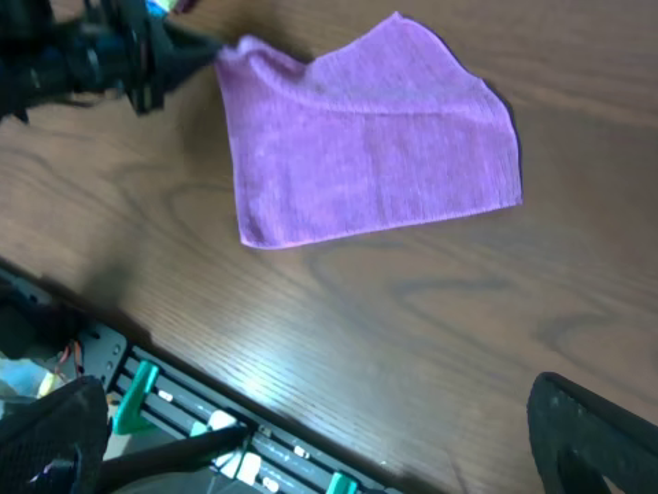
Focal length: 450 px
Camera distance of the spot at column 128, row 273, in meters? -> 0.533 m
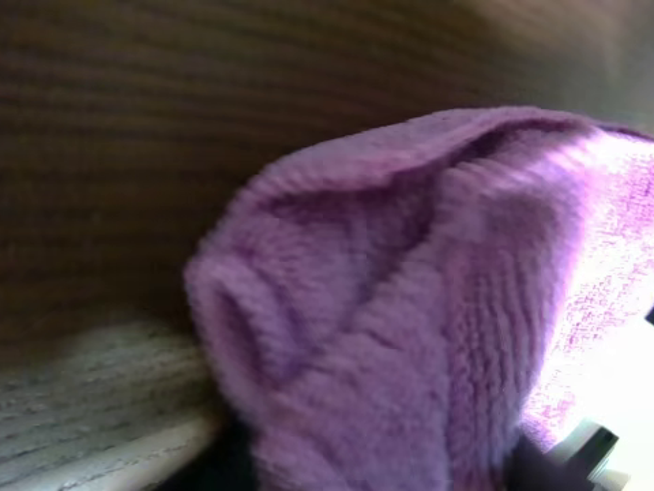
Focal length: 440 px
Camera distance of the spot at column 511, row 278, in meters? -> 0.073 m
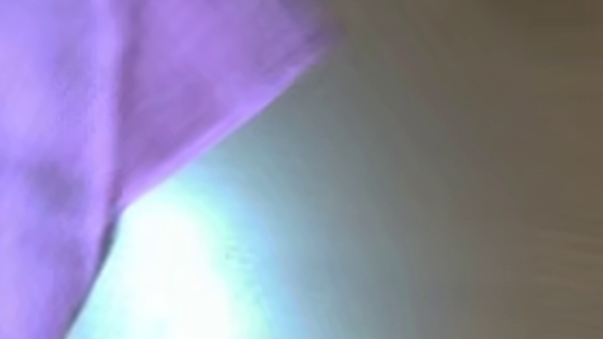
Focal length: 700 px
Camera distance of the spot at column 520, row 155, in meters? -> 0.213 m
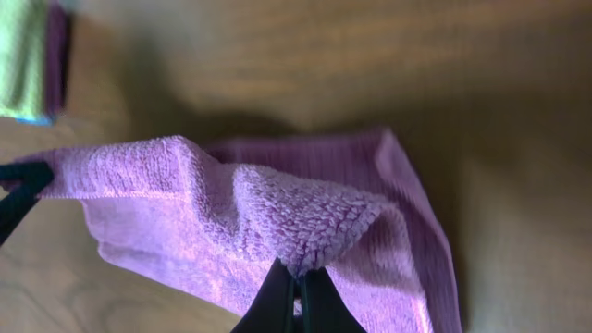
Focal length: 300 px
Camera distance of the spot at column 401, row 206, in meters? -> 0.155 m
